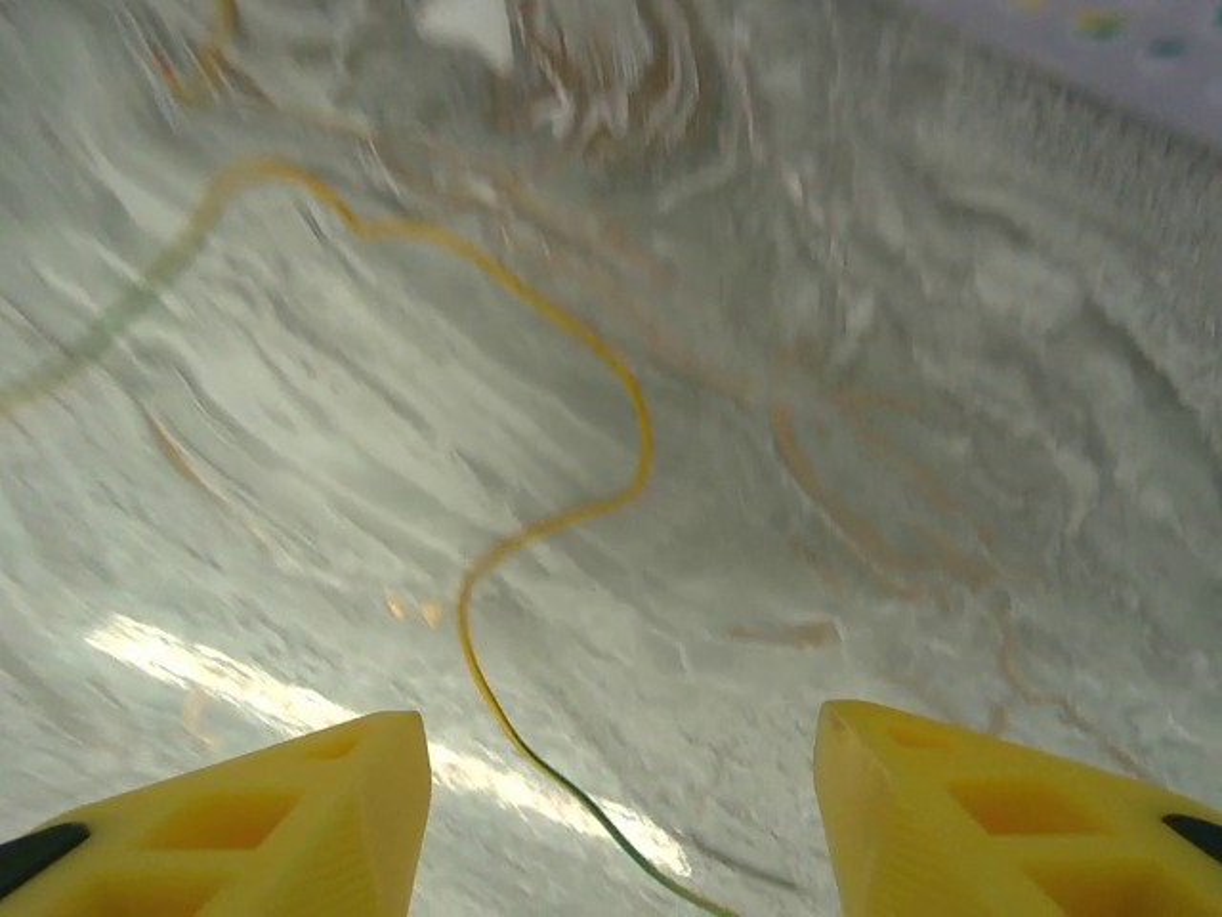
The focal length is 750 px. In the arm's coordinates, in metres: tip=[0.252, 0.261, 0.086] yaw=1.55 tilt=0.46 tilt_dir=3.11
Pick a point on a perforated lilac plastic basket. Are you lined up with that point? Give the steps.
Perforated lilac plastic basket: at (1148, 56)
Spot straight below the gripper: (618, 627)
Gap right in the picture ≈ 0.118 m
Gap up in the picture ≈ 0.122 m
Picture right, in the arm's axes = (cos(yaw), sin(yaw)) = (cos(1.55), sin(1.55)) = (0.021, 1.000)
Picture up, in the arm's axes = (-sin(yaw), cos(yaw)) = (-1.000, 0.021)
Move = gap right × picture right + gap up × picture up = 0.118 × (0.021, 1.000) + 0.122 × (-1.000, 0.021) = (-0.120, 0.121) m
Goal = tip + move = (0.252, 0.261) + (-0.120, 0.121) = (0.132, 0.382) m
Length of the move = √((-0.120)² + 0.121²) = 0.170 m
Lined up (within 0.02 m)? 0.170 ≥ 0.02, so no
